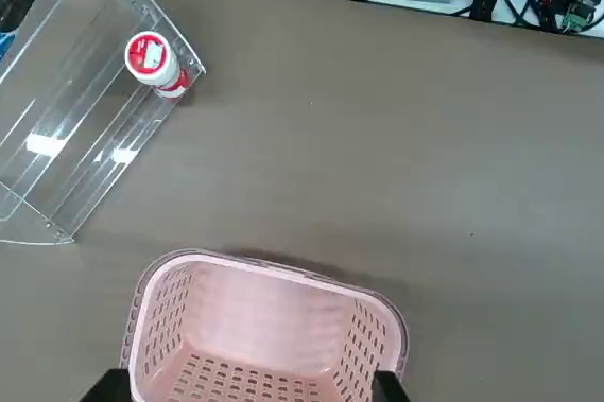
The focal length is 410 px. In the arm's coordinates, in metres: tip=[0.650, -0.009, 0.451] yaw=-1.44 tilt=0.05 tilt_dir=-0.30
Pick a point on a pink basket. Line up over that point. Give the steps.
Pink basket: pixel (264, 269)
Where the gripper would land: (266, 269)
Error right in the picture ≈ -0.001 m
Error up in the picture ≈ 0.000 m
Picture right, in the arm's axes = (cos(yaw), sin(yaw)) = (cos(-1.44), sin(-1.44)) = (0.130, -0.991)
Picture up, in the arm's axes = (-sin(yaw), cos(yaw)) = (0.991, 0.130)
Move = error right · picture right + error up · picture up = -0.001 · (0.130, -0.991) + 0.000 · (0.991, 0.130) = (0.000, 0.001) m
Goal = tip + move = (0.650, -0.009) + (0.000, 0.001) = (0.650, -0.008) m
Distance to move = √(0.000² + 0.001²) = 0.001 m
Already lined up (within 0.02 m)? 0.001 < 0.02, so yes
